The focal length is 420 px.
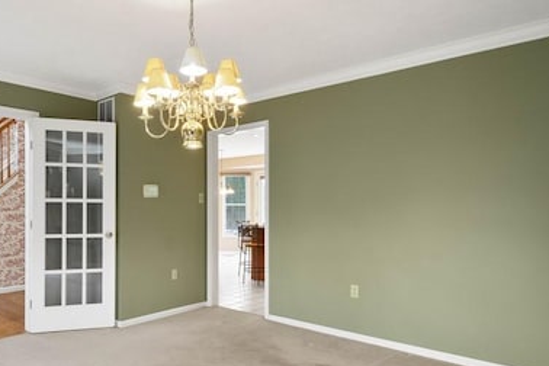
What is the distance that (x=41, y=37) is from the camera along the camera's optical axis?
119 inches

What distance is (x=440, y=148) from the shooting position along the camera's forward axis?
3.81 metres

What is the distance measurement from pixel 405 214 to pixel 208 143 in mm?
2561

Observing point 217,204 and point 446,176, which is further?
point 217,204

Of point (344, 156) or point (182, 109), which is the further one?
point (344, 156)

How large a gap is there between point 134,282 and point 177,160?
152 centimetres

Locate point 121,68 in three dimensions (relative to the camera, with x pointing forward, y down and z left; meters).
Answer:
(3.83, -1.08, 1.46)

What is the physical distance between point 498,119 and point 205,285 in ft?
11.7

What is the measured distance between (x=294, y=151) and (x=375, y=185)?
0.96m

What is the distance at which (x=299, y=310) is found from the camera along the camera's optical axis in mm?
4512

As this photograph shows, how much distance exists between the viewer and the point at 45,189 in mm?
3943

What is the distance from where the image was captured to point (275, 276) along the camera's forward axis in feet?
15.5

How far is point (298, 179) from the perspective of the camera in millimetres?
4591

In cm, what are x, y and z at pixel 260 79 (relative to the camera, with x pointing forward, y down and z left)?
(436, -106, 17)

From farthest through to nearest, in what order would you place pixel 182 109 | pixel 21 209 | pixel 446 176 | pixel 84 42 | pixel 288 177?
pixel 21 209 → pixel 288 177 → pixel 446 176 → pixel 84 42 → pixel 182 109

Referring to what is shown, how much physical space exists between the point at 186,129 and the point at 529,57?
2.65m

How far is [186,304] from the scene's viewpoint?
4.97 metres

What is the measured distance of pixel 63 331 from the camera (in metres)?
3.93

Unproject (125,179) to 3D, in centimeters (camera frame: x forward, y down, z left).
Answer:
(436, -4, 163)

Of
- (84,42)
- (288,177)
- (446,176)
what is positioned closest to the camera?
(84,42)

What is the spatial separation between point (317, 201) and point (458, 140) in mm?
1385

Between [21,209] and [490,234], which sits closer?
[490,234]

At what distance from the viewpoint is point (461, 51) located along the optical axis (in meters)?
3.69
